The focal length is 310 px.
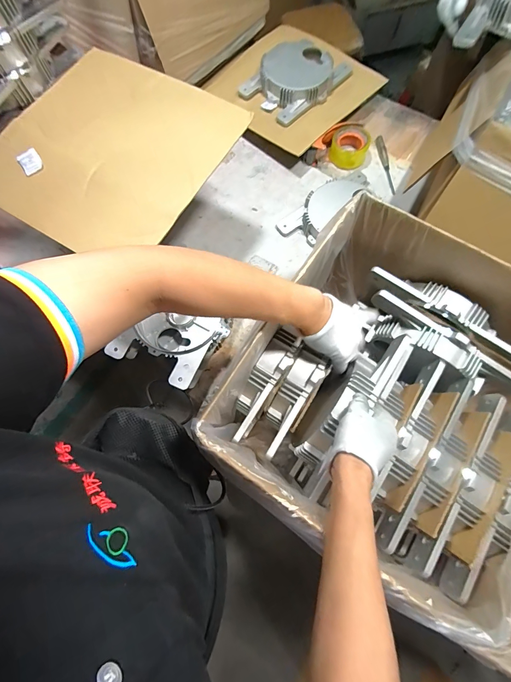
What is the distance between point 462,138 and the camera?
559mm

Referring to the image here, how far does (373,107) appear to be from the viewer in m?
0.886

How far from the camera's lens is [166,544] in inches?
9.45

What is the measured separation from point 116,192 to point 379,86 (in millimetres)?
800

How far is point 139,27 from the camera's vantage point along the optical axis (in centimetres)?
66.0

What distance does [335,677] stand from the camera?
23.6cm

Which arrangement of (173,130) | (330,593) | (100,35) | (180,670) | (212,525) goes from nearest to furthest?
(180,670) → (330,593) → (212,525) → (173,130) → (100,35)

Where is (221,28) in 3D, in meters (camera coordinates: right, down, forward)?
(-0.088, -0.805, 0.791)

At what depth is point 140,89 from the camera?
21.85 inches

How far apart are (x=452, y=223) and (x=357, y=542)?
624 mm

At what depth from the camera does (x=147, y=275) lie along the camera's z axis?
264 millimetres

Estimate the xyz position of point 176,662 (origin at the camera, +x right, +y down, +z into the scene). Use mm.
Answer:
(-48, 193, 185)

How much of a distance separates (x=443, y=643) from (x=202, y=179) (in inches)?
64.42

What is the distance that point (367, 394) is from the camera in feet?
1.374

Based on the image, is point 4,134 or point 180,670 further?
point 4,134

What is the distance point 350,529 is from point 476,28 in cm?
88.4

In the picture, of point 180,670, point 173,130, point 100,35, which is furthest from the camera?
point 100,35

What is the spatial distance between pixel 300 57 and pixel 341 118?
0.198m

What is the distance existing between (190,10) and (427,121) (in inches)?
26.46

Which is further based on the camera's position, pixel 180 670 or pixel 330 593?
pixel 330 593

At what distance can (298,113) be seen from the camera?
0.796 m

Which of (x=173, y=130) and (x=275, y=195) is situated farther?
(x=275, y=195)

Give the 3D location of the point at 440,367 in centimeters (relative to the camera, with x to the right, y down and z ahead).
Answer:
(27.4, 3.9, 45.7)
